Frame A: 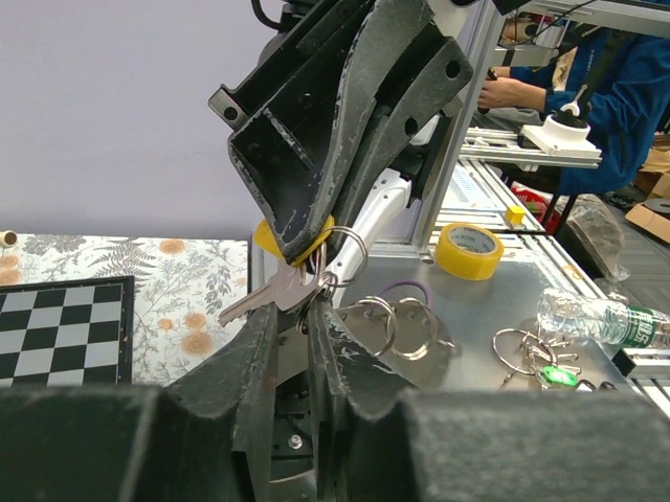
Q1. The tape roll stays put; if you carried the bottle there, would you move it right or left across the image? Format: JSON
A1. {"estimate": "left"}

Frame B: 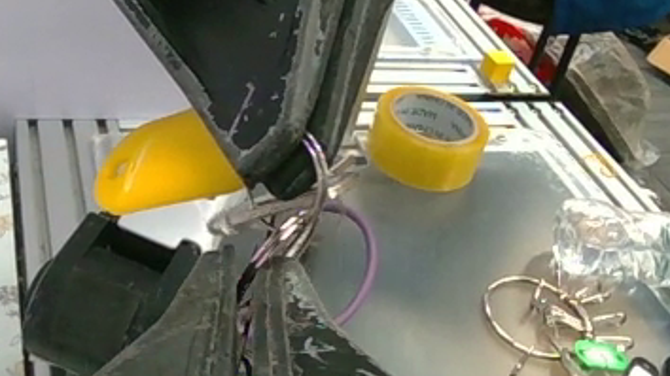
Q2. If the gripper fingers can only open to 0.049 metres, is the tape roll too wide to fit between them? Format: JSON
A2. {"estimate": true}

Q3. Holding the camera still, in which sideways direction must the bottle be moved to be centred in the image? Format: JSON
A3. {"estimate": "left"}

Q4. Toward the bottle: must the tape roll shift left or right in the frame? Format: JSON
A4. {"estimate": "right"}

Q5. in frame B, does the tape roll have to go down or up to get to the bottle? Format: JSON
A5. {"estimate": "down"}

